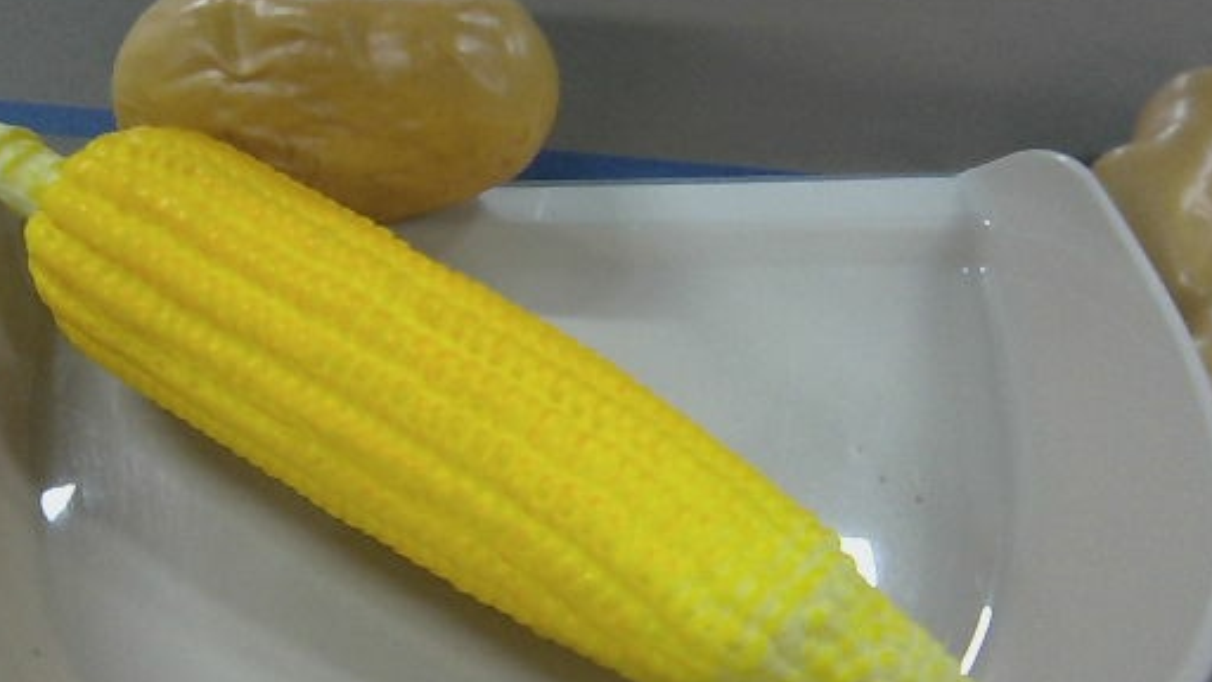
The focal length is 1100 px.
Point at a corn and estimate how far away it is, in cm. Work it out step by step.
Location: (365, 372)
Edges: (407, 558), (545, 323)
Apparent size = √((545 − 407)² + (558 − 323)²) = 273 px
Real size ≈ 4.6 cm
Depth = focal length × real size / apparent size = 1100 × 4.6 / 273 = 18.5 cm
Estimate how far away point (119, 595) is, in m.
0.21
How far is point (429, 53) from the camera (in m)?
0.22
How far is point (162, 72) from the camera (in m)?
0.22
